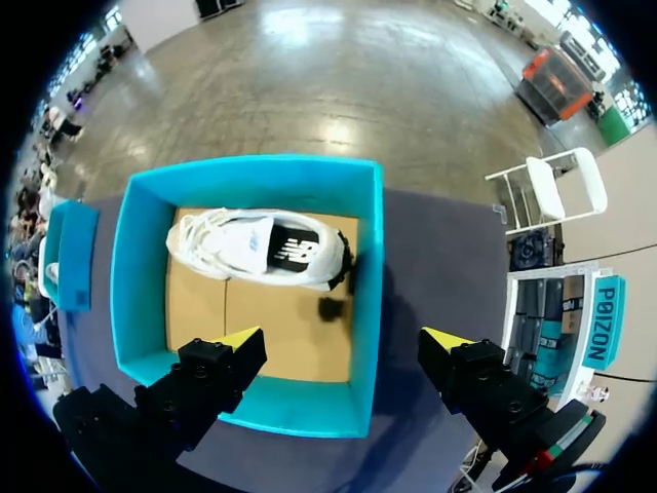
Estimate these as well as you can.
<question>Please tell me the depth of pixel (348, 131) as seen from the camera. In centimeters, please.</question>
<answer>125.0 cm</answer>
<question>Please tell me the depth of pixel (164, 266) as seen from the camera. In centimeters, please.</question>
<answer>30.4 cm</answer>
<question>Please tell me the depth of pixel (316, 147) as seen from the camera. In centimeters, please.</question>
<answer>121.8 cm</answer>
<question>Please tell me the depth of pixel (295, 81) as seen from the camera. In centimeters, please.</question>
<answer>131.3 cm</answer>
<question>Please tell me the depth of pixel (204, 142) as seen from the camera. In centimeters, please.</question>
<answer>118.9 cm</answer>
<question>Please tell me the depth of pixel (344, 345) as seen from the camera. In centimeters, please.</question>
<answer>31.3 cm</answer>
